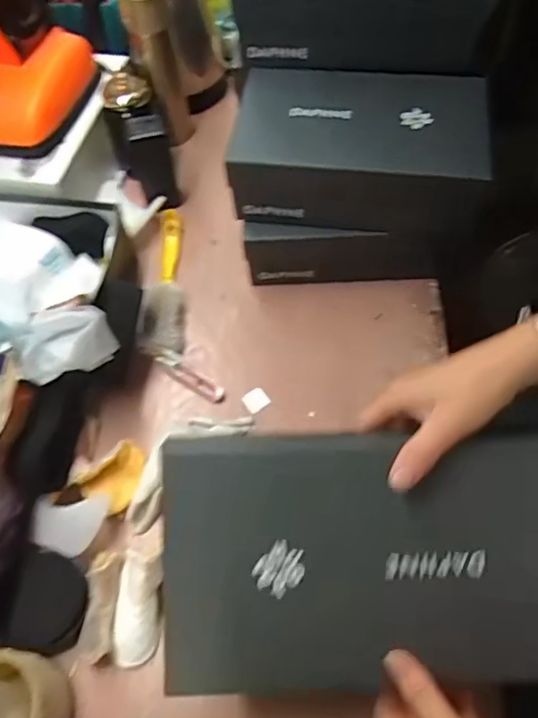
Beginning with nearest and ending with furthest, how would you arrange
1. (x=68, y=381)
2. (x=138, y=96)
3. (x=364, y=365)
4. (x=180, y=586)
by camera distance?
(x=180, y=586), (x=68, y=381), (x=364, y=365), (x=138, y=96)

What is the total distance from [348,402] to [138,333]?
0.275 m

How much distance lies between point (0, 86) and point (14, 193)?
0.137m

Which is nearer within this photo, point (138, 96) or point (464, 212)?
point (464, 212)

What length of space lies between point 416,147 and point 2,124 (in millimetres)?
544

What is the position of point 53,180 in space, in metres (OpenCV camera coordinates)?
(-0.284, -0.238, 0.773)

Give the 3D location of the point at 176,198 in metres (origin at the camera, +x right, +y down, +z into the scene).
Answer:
(-0.141, -0.248, 0.891)

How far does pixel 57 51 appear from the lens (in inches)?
30.94

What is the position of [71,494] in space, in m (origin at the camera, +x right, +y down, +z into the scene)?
(-0.210, 0.144, 0.630)

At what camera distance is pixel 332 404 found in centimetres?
69.5

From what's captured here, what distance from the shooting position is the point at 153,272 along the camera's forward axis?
0.867m

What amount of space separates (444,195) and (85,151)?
527 millimetres

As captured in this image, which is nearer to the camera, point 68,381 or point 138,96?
point 68,381

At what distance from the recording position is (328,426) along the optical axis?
686 mm

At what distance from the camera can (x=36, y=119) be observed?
0.789 m

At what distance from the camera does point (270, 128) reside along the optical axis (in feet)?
2.169

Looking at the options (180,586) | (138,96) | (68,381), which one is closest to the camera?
(180,586)

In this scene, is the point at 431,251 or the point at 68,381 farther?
the point at 431,251

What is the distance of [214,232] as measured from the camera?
2.802 ft

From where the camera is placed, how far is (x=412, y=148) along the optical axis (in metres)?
0.630

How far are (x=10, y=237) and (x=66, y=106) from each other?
0.197 meters

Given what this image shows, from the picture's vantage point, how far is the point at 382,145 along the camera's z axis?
63.6cm

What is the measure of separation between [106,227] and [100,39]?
38.4cm
